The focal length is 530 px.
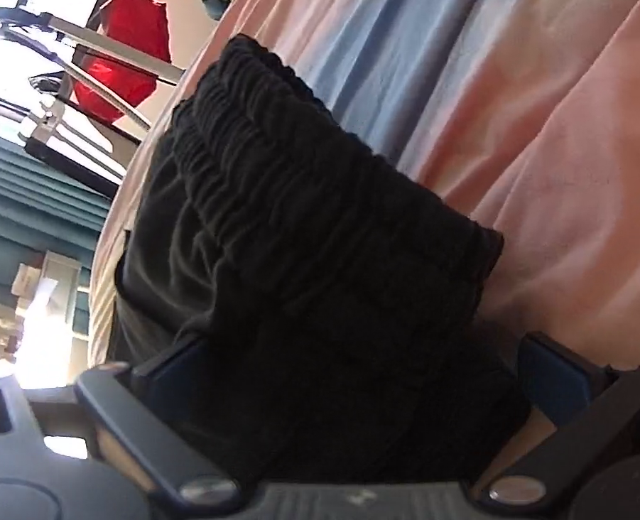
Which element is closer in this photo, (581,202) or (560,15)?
(581,202)

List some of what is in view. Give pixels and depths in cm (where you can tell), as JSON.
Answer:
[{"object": "waistband", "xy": [300, 170], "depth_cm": 13.4}, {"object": "trousers", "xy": [312, 327]}]

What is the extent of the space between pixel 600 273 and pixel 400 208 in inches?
2.94

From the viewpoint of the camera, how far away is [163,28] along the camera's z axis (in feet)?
4.699

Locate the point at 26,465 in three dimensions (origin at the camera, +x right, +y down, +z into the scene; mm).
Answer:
(-39, 28, 59)

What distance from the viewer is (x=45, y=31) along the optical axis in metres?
1.157

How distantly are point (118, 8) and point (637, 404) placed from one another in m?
1.637

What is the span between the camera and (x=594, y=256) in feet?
0.519

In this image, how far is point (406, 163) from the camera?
27.4 cm

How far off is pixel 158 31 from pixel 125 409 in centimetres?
157.2

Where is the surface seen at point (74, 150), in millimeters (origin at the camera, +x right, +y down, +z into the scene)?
(-625, -264, 1219)

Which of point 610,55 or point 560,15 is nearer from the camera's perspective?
point 610,55

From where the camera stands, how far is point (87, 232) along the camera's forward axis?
2098 millimetres

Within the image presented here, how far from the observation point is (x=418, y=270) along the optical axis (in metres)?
0.137

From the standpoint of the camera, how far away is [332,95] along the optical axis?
374mm

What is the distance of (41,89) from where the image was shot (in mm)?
1905

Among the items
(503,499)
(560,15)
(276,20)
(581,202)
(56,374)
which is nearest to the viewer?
(503,499)
